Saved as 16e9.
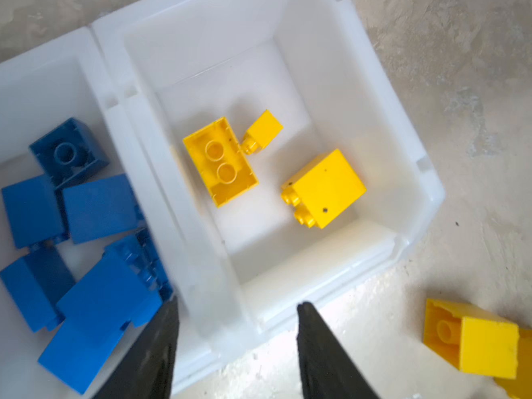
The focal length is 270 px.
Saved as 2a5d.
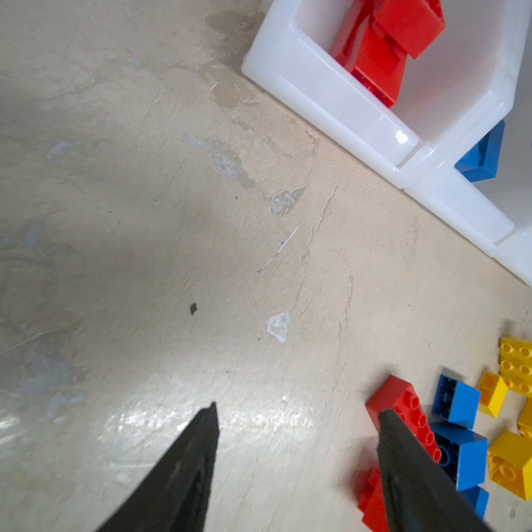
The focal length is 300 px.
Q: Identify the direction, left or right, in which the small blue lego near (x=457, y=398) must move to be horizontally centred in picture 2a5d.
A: Left
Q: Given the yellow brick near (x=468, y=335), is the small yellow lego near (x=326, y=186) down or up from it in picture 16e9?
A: Up
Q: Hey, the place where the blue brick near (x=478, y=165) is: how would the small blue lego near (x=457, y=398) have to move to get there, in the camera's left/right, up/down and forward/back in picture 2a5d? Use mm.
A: Right 6 millimetres, up 174 millimetres and back 19 millimetres
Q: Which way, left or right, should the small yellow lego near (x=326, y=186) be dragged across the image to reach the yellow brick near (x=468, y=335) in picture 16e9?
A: Right
